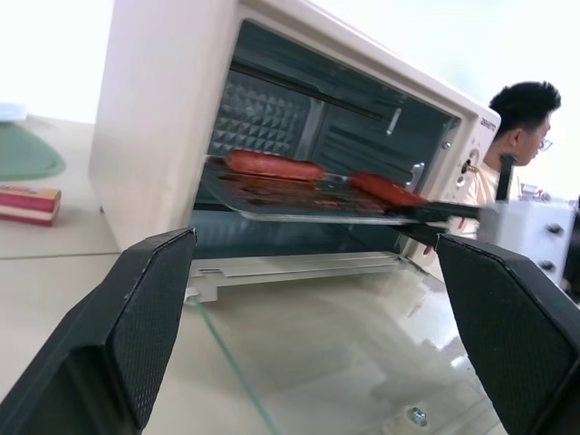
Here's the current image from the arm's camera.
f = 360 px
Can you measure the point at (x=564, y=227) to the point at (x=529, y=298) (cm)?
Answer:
The distance is about 15.3 cm.
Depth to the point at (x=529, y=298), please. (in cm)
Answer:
About 6.6 cm from the camera.
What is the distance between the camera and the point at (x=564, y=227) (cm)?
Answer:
18.3 cm.
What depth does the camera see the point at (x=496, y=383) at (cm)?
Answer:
It's 7.4 cm away.
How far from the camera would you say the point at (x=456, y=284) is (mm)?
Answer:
Its depth is about 93 mm.
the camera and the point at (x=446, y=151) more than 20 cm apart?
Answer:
Yep.
